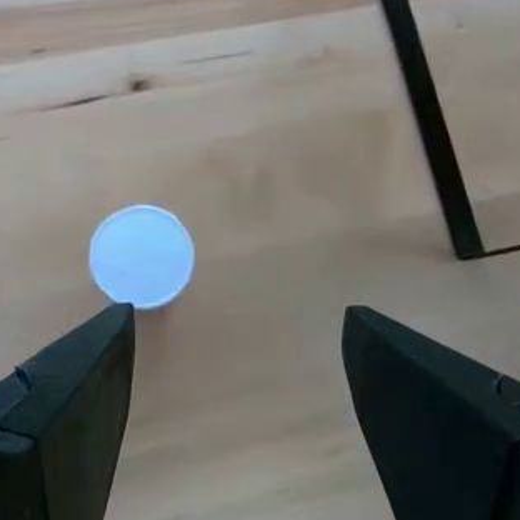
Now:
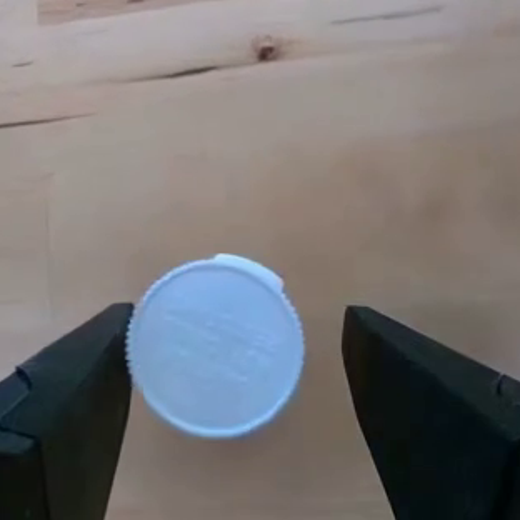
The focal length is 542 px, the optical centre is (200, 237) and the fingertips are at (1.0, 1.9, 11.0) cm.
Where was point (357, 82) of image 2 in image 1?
[203, 103]
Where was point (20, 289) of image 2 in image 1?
out of view
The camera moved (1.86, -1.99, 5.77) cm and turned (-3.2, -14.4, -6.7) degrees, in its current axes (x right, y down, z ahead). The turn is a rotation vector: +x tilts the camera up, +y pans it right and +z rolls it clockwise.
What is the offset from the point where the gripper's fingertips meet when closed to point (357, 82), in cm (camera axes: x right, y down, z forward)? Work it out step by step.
In image 1: (203, 103)
Lens distortion: small
Without the rotation = (203, 103) rotated by (3.2, 14.4, 6.7) degrees = (362, 74)
Disparity in y = 74 - 82 = -8 px, too small to triangulate
Depth by eye ~ 15.2 cm
Right of the camera = (x - centre x) * depth / focal length = (357 - 200) * 15.2 / 542 = 4.4 cm
Down from the camera = (y - centre y) * depth / focal length = (82 - 237) * 15.2 / 542 = -4.3 cm
From the fingertips = (right, down, depth) - fingertips = (4.4, -4.3, 15.2) - (1.0, 1.9, 11.0) = (3.4, -6.2, 4.2) cm
Between the fingers? no
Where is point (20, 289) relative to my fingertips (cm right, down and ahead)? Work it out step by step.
In image 1: out of view, so can't triangulate
Depth by eye ~ 15.8 cm
Right of the camera = (x - centre x) * depth / focal length = (20 - 200) * 15.8 / 542 = -5.2 cm
Down from the camera = (y - centre y) * depth / focal length = (289 - 237) * 15.8 / 542 = 1.5 cm
From the fingertips = (right, down, depth) - fingertips = (-5.2, 1.5, 15.8) - (1.0, 1.9, 11.0) = (-6.2, -0.4, 4.8) cm
Between the fingers? no
